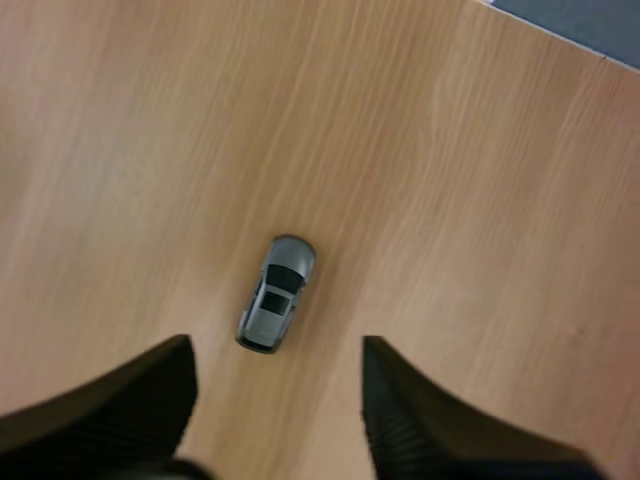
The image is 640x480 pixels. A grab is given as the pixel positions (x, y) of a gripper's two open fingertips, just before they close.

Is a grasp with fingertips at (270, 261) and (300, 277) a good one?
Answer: No

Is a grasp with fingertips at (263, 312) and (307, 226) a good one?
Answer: No

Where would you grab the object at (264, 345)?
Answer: [[238, 276], [314, 305]]

